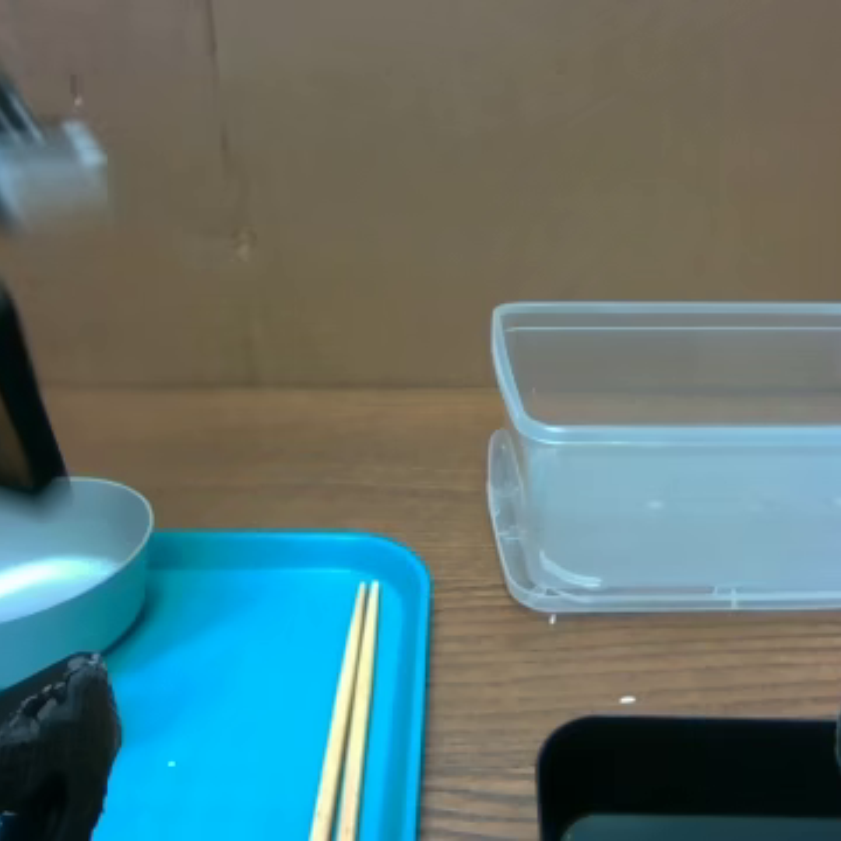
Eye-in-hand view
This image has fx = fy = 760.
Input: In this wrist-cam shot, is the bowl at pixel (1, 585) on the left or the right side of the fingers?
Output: My answer: left.
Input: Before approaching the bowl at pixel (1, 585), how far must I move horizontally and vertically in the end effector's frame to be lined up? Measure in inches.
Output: It's 9.6in left and 6.6in down in the gripper's frame.
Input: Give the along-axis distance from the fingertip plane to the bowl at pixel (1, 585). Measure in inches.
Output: 9.5in forward.
